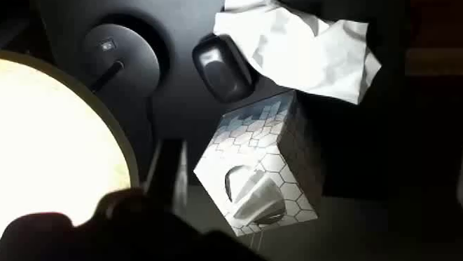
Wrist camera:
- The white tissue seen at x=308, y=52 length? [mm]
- about 207 millimeters
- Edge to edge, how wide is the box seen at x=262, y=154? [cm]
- about 15.6 centimeters
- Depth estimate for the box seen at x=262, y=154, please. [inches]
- about 22.5 inches
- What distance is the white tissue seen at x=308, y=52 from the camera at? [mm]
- about 621 millimeters
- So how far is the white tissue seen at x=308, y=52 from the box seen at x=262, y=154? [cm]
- about 14.1 centimeters
